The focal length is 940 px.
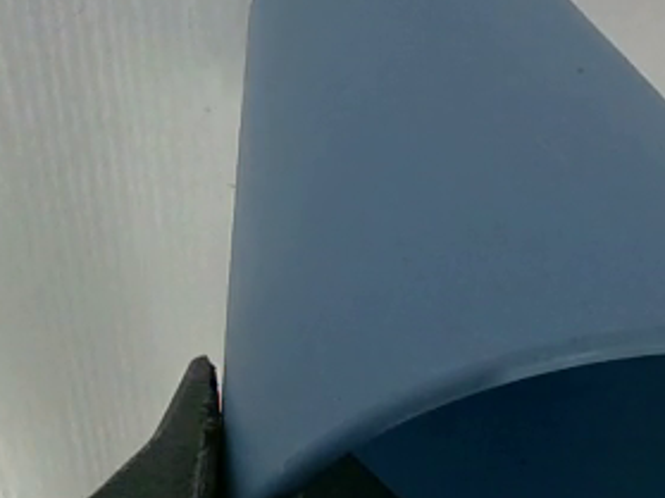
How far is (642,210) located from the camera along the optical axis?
0.10m

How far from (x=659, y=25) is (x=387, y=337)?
18.6cm

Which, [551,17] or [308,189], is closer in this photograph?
[308,189]

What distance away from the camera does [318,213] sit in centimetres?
10.9

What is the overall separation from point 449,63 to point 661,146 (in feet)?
0.10

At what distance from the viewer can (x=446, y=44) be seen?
12.7 centimetres

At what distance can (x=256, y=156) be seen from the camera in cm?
13.8

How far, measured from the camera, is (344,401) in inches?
3.38

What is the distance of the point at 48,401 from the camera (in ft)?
0.86

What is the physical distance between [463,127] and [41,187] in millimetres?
146

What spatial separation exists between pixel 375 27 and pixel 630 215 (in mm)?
57

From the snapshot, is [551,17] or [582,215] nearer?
[582,215]

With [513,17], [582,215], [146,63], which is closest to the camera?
[582,215]

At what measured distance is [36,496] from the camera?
28.1 cm

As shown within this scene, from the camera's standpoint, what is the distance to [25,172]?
224mm

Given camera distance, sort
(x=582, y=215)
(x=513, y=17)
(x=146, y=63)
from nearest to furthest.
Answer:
(x=582, y=215), (x=513, y=17), (x=146, y=63)

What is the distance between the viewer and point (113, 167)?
228mm

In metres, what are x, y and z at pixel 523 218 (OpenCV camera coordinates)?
(0.019, -0.003, 0.094)

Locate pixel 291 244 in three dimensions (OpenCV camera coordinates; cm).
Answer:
(-0.5, -0.1, 10.9)

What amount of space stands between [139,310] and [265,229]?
144 millimetres

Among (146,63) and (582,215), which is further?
(146,63)

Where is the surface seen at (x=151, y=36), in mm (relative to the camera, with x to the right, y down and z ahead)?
(-42, -49, 213)
